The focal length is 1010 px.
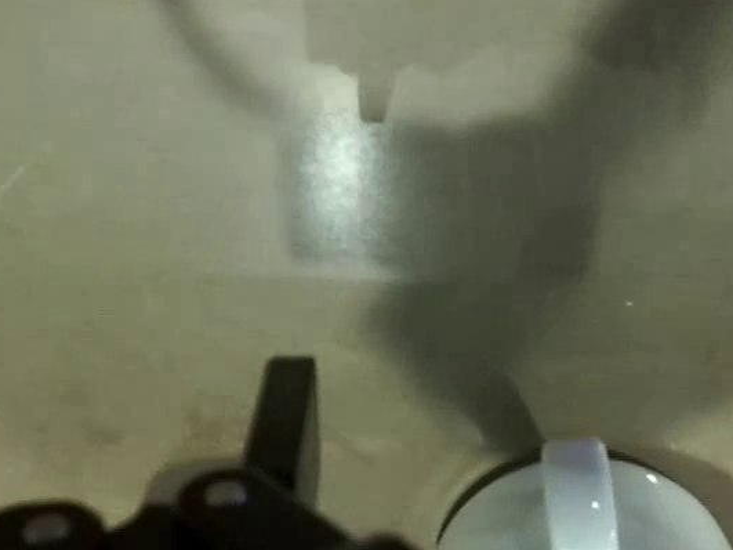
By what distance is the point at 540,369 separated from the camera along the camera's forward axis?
24.5 centimetres

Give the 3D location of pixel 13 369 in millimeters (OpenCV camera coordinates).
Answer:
(-88, 24, 256)

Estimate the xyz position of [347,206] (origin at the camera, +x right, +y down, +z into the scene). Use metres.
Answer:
(-0.004, -0.015, 0.228)

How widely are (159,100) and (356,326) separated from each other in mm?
69

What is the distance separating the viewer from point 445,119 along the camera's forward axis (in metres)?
0.217

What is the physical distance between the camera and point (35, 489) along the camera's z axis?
273 millimetres

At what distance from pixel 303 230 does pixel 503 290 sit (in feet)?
0.159

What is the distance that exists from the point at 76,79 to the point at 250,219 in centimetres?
4.7

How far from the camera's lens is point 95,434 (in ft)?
0.863

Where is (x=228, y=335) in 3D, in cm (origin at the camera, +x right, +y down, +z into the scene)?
(-3.3, 1.5, 24.6)

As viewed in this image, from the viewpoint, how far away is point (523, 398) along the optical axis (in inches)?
9.80

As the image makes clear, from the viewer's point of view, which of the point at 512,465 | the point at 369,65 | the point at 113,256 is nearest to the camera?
the point at 369,65

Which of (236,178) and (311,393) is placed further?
(236,178)

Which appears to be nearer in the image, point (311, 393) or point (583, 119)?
point (311, 393)

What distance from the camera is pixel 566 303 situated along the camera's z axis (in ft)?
0.773

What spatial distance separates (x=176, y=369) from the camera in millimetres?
252

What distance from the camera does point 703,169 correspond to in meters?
0.218

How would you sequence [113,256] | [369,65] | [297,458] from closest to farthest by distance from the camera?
[297,458] → [369,65] → [113,256]

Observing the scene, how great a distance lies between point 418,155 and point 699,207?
0.208ft

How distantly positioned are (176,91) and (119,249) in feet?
0.136

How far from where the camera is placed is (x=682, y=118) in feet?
0.699

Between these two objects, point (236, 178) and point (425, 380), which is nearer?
point (236, 178)

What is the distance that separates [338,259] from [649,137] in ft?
0.244
